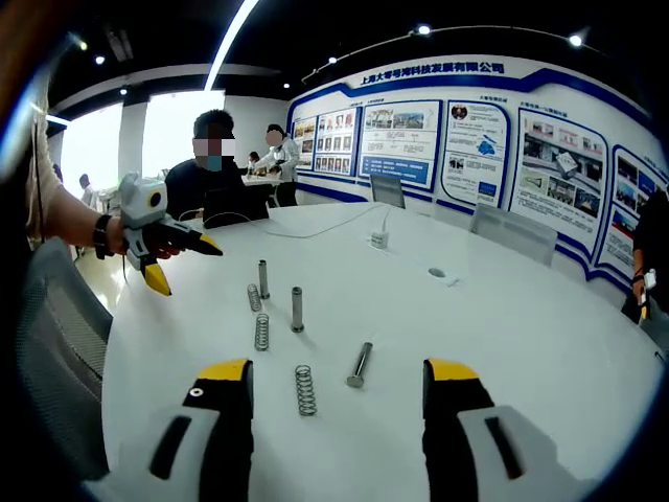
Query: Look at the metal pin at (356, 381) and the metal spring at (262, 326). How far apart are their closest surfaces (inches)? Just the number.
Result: 3.7
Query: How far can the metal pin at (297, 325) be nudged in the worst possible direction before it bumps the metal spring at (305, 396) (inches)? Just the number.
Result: 2.2
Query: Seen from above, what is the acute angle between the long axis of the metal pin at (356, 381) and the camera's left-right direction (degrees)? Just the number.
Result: 67
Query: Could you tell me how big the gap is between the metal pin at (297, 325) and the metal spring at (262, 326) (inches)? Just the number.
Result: 1.1
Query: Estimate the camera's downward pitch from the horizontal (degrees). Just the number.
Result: 22
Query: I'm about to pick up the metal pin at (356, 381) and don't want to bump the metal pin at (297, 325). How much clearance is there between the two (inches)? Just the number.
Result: 2.9
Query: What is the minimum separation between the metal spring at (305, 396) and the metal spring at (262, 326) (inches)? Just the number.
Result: 1.7
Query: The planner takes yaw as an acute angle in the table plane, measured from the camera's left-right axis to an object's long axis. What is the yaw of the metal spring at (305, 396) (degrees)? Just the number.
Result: 80
